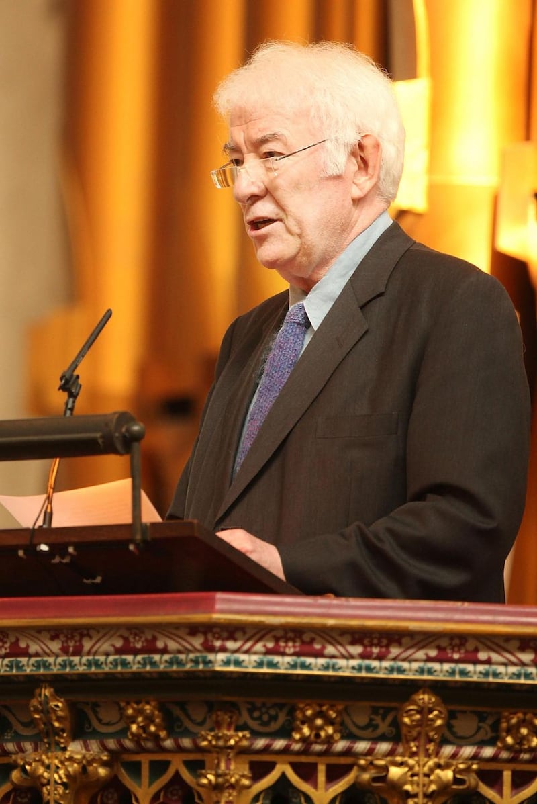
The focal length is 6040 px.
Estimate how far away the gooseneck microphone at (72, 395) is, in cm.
622.9
